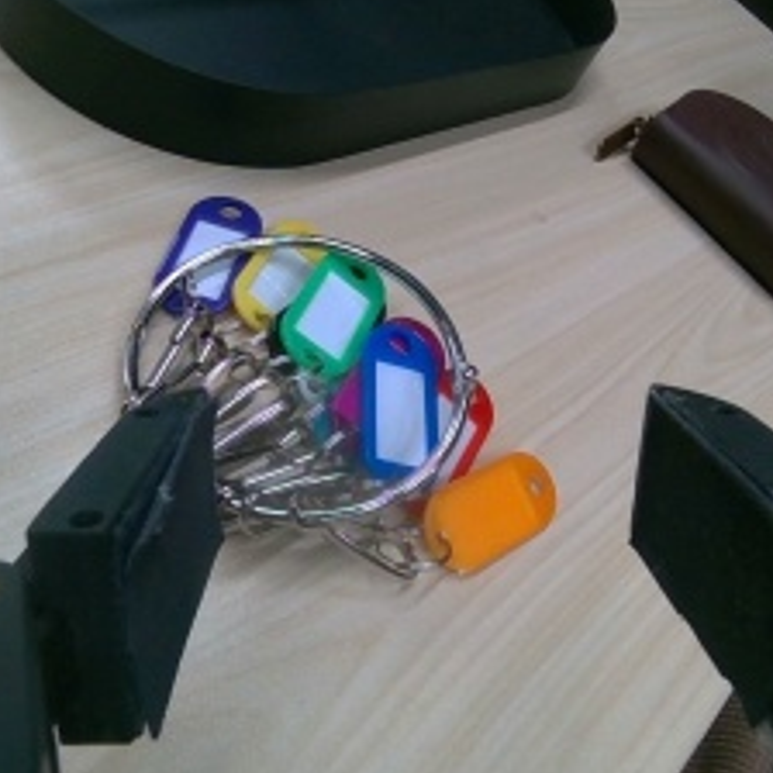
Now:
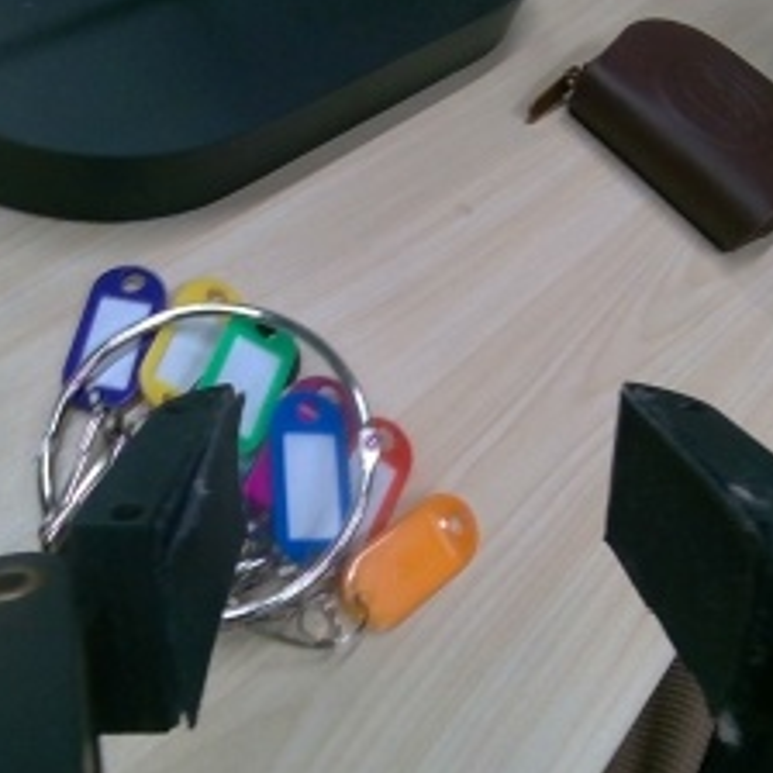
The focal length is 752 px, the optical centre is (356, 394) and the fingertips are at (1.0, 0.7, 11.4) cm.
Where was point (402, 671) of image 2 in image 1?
[479, 620]
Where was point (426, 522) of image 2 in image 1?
[507, 478]
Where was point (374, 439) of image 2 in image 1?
[467, 381]
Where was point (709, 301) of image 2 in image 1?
[766, 340]
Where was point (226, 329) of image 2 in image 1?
[317, 267]
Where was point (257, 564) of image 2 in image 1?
[338, 476]
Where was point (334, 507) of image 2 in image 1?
[421, 439]
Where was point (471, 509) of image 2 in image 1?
[550, 475]
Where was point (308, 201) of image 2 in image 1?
[397, 182]
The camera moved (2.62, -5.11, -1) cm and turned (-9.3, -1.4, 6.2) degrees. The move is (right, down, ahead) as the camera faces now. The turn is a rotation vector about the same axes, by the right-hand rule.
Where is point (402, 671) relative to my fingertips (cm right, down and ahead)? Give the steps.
In image 1: (479, 620)
Lens distortion: small
Without the rotation = (479, 620) rotated by (9.3, 1.4, -6.2) degrees = (510, 478)
Parallax in y = 478 − 671 = -193 px
Pixels from centre = 478 − 394 = 84 px
Depth = (focal length × move down − pixels from centre × move ahead) ÷ parallax = (752 × (-5.11) − 84 × (-1)) ÷ (-193) = (-3842.72 − (-84)) ÷ (-193) = -3758.72 ÷ (-193) = 19.5 cm
Right of the camera = (x − centre x) × depth ÷ focal length = (402 − 356) × 19.5 ÷ 752 = 1.2 cm
Down from the camera = (y − centre y) × depth ÷ focal length = (671 − 394) × 19.5 ÷ 752 = 7.2 cm
From the fingertips = (right, down, depth) − fingertips = (1.2, 7.2, 19.5) − (1.0, 0.7, 11.4) = (0.2, 6.5, 8.1) cm
Between the fingers? no
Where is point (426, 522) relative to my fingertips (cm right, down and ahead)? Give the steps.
In image 1: (507, 478)
Lens distortion: small
Without the rotation = (507, 478) rotated by (9.3, 1.4, -6.2) degrees = (527, 338)
Parallax in y = 338 − 522 = -184 px
Pixels from centre = 338 − 394 = -56 px
Depth = (focal length × move down − pixels from centre × move ahead) ÷ parallax = (752 × (-5.11) − (-56) × (-1)) ÷ (-184) = (-3842.72 − 56) ÷ (-184) = -3898.72 ÷ (-184) = 21.2 cm
Right of the camera = (x − centre x) × depth ÷ focal length = (426 − 356) × 21.2 ÷ 752 = 2.0 cm
Down from the camera = (y − centre y) × depth ÷ focal length = (522 − 394) × 21.2 ÷ 752 = 3.6 cm
From the fingertips = (right, down, depth) − fingertips = (2.0, 3.6, 21.2) − (1.0, 0.7, 11.4) = (1.0, 2.9, 9.8) cm
Between the fingers? no
